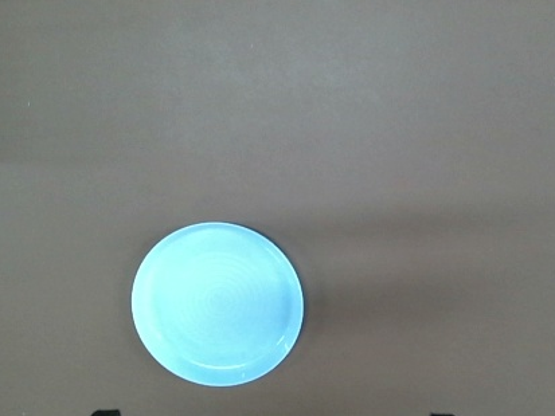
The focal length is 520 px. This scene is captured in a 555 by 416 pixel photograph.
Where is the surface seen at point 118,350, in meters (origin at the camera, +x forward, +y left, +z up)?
(0.596, 0.179, -0.163)

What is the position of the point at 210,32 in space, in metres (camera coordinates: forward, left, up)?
(0.545, 0.067, 0.178)

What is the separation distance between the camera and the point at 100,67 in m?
0.558

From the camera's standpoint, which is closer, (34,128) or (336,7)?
(336,7)

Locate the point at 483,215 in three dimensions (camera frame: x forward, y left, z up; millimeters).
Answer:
(545, -221, -8)

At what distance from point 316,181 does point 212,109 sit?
0.431 feet

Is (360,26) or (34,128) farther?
(34,128)

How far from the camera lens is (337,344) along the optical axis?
575 millimetres

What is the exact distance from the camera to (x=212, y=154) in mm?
560

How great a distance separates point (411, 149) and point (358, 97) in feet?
0.257

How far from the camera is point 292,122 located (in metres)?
0.549

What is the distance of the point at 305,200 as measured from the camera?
558mm

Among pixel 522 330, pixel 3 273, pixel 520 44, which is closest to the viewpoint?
pixel 520 44

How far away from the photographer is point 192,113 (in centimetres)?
55.6

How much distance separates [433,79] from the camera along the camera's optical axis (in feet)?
1.747

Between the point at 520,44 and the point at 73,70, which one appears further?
the point at 73,70

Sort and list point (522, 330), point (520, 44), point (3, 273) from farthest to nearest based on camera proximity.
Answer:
1. point (3, 273)
2. point (522, 330)
3. point (520, 44)

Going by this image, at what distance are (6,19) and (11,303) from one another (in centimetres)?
30.4

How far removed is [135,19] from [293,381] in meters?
0.424

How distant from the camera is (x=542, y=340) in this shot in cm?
55.5

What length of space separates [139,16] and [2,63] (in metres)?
0.152

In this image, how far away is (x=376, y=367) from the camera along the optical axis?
574 mm

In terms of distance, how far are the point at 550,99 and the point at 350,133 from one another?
0.210m
